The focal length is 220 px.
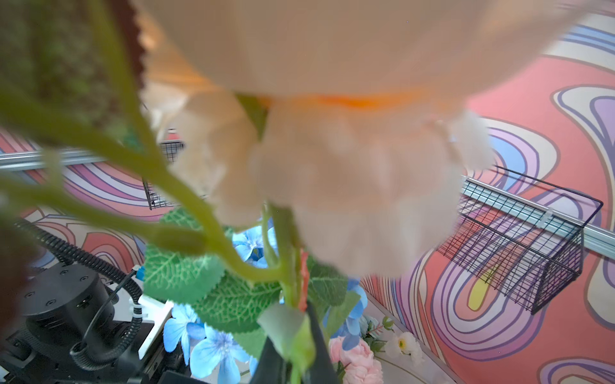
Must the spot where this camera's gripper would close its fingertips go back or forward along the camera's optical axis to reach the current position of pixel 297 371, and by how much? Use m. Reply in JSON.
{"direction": "back", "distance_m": 0.035}

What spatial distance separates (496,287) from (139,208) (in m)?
0.99

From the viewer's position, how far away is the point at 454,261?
0.55 m

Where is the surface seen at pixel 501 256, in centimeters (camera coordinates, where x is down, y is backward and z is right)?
(13.5, -47.6, 45.9)

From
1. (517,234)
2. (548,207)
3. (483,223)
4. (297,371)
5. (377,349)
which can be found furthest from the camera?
(377,349)

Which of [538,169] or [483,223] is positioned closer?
[538,169]

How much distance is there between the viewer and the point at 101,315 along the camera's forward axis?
219 mm

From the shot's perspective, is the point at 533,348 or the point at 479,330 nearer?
the point at 533,348

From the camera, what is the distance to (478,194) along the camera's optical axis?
44.9 centimetres

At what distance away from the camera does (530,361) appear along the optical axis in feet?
1.53

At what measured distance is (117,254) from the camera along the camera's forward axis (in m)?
0.71

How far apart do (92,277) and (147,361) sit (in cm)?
9.6

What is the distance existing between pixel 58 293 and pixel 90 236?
59.3cm

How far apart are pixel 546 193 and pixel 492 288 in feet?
0.74

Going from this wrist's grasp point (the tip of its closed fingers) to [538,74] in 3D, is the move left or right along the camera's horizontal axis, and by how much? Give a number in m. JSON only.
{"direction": "right", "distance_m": 0.445}

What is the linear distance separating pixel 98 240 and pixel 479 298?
106.5 centimetres

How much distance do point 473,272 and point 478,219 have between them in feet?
0.41

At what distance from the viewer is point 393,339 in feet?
1.76

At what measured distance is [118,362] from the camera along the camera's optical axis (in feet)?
0.71

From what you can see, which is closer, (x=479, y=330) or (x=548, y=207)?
(x=548, y=207)

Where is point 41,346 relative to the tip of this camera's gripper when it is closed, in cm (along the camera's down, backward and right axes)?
(8.2, -10.0, -22.9)

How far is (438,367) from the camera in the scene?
582 millimetres

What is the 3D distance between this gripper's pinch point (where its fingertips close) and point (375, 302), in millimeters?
761

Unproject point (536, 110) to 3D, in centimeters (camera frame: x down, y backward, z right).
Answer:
(-14.1, -40.2, 45.1)

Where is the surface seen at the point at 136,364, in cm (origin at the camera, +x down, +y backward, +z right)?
(16.1, -21.2, -15.6)

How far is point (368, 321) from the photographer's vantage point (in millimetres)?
594

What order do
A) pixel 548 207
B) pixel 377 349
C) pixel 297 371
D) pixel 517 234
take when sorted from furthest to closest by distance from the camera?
pixel 377 349, pixel 517 234, pixel 548 207, pixel 297 371
